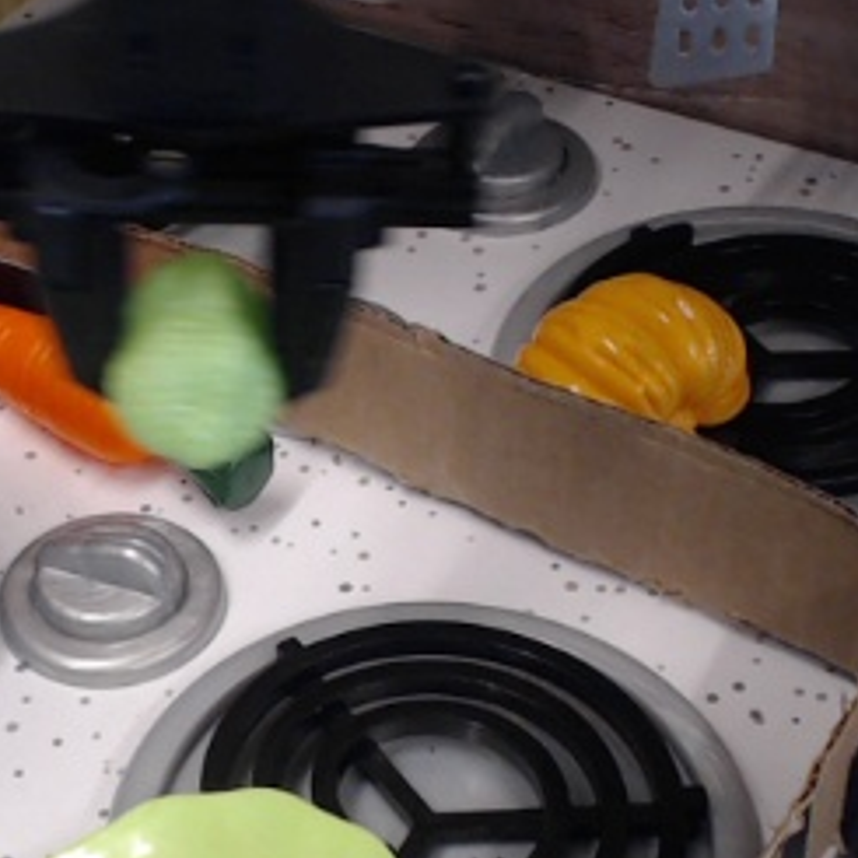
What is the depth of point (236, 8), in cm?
33.0
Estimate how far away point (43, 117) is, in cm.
34.9
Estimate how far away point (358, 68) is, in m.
0.355
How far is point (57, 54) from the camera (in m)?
0.355
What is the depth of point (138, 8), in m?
0.330
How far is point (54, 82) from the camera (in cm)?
35.1
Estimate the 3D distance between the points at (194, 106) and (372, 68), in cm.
3.3
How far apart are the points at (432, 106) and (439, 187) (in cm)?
1.9
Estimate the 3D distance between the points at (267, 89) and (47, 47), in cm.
3.8
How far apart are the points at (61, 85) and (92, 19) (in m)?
0.020
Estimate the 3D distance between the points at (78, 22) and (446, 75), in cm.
6.3
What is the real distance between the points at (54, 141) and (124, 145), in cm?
1.2
